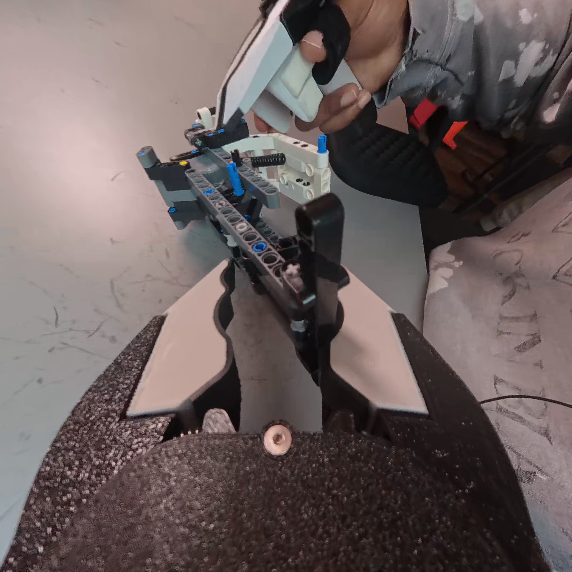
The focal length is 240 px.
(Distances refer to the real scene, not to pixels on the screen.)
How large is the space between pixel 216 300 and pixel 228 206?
5.3cm

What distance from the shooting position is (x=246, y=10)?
396 millimetres

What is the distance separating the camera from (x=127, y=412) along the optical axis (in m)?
0.060

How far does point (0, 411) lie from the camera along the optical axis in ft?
0.411

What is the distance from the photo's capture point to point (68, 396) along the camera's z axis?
13.6 cm

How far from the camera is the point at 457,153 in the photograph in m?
2.044

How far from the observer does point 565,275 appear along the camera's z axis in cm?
16.3

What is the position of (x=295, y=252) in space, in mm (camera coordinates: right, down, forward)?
(4, -14, 100)

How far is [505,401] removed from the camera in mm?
160

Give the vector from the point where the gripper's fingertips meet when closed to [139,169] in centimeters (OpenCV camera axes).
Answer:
(-12.9, -8.8, 5.8)

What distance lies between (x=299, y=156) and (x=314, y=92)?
64mm

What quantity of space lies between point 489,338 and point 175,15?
529 millimetres

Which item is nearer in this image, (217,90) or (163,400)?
(163,400)

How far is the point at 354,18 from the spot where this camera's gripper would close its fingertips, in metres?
0.182

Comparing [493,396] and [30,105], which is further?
[30,105]

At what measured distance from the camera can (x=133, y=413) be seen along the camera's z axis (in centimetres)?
6.0

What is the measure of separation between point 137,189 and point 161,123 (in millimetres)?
90

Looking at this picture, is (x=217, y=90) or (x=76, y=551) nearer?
(x=76, y=551)

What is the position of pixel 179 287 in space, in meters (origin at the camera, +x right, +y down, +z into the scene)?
(-0.080, 0.001, 0.181)

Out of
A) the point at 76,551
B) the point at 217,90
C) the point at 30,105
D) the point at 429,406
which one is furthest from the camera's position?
the point at 217,90

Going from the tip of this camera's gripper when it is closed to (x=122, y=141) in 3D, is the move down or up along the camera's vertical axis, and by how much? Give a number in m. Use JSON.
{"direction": "up", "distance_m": 0.117}

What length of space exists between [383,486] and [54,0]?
1.622 feet

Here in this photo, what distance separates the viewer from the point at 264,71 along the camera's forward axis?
14.7 centimetres

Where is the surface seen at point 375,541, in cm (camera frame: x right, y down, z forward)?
(1.5, 4.2, 3.9)

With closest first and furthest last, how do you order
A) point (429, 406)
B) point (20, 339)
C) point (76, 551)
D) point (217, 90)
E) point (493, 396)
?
1. point (76, 551)
2. point (429, 406)
3. point (20, 339)
4. point (493, 396)
5. point (217, 90)

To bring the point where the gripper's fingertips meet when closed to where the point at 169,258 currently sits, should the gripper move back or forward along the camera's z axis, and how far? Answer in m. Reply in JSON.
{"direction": "forward", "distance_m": 0.035}

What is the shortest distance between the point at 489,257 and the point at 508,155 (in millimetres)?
2223
